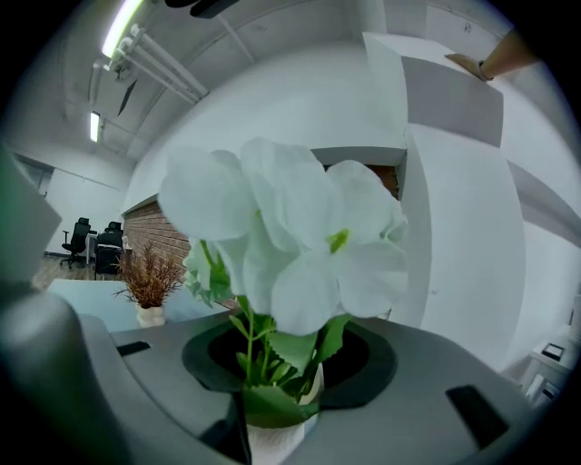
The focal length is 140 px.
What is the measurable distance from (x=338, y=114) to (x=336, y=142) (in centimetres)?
14.9

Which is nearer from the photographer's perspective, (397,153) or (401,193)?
(397,153)

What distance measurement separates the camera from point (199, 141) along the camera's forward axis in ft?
2.44

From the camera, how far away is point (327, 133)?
1.306 feet

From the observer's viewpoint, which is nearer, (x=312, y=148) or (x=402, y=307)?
(x=402, y=307)

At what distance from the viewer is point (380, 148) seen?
1.094 feet

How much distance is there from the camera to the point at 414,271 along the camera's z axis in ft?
0.90

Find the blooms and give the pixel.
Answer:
(290, 236)

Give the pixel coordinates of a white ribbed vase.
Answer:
(270, 442)

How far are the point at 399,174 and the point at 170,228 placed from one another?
1.51m

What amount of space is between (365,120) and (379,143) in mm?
121

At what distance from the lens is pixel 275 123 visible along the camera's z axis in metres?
0.49

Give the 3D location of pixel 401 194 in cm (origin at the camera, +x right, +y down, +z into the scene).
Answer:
(39.0, -15.0, 38.1)

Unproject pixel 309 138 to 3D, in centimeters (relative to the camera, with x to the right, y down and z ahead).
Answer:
(7.4, -35.5, 42.2)

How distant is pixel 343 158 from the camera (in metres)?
0.42

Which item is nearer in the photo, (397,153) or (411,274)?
(411,274)

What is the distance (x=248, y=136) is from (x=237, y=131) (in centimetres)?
12.4

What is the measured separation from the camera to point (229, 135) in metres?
0.61

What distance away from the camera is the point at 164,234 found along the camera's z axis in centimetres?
97.7
